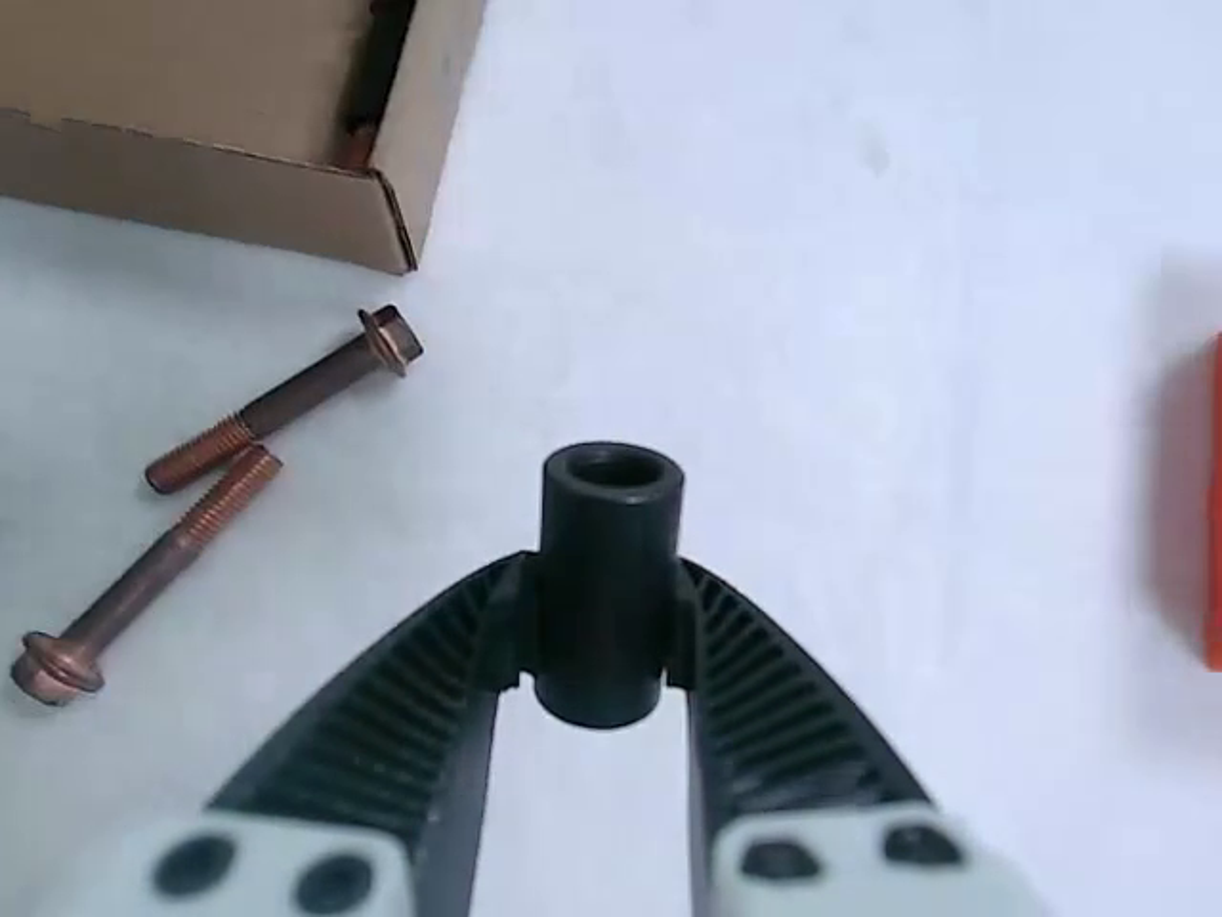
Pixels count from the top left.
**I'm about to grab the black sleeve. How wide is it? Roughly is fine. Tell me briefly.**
The black sleeve is approximately 2 cm in width.

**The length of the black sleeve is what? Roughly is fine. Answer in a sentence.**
The object referred to as the black sleeve is roughly 4 cm long.

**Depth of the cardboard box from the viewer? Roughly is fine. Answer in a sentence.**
Seen from the camera, the cardboard box lies at a depth of 20 cm.

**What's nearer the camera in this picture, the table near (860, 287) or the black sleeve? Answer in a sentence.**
Between the table and the black sleeve, the one more in the foreground is the black sleeve.

